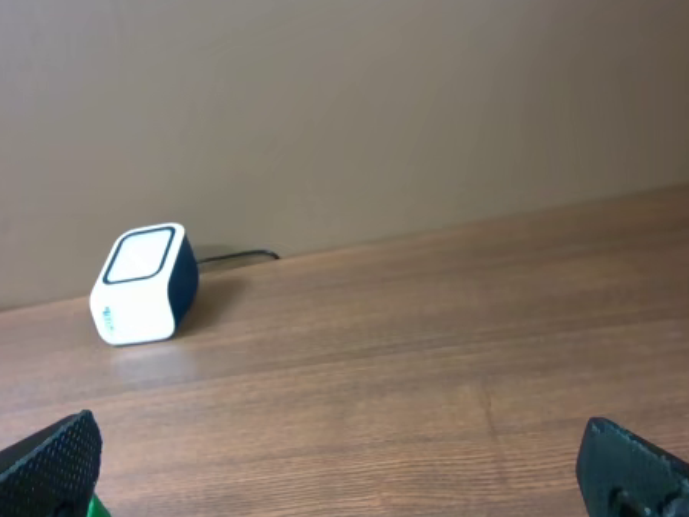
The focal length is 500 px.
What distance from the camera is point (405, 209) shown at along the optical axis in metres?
0.622

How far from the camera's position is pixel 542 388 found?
13.81 inches

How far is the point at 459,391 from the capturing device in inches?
14.40

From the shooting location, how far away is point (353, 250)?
62.7cm

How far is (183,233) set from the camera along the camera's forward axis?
0.562 metres

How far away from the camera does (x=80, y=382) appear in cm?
48.3

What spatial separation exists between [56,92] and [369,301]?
0.429 m

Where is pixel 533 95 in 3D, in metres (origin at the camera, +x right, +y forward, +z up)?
(0.211, 0.558, 0.182)

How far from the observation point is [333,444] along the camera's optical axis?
344 millimetres

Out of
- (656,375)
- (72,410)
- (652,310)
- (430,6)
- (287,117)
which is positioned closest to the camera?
(656,375)

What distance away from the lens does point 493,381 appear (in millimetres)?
369

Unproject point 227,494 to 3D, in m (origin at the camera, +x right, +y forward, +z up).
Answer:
(-0.076, 0.323, -0.154)

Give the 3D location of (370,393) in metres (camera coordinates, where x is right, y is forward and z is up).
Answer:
(0.020, 0.384, -0.104)

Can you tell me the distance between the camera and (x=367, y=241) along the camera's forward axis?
642mm

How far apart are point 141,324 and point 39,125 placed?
28.0 cm

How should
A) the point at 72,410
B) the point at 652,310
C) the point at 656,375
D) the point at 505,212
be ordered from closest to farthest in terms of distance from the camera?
the point at 656,375, the point at 652,310, the point at 72,410, the point at 505,212

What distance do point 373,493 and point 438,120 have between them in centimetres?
41.4

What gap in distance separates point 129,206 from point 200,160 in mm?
115

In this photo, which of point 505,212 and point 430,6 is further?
point 505,212

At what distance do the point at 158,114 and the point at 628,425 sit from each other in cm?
54.5

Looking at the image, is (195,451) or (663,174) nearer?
(195,451)

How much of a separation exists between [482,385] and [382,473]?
102mm

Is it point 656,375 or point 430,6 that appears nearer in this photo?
point 656,375
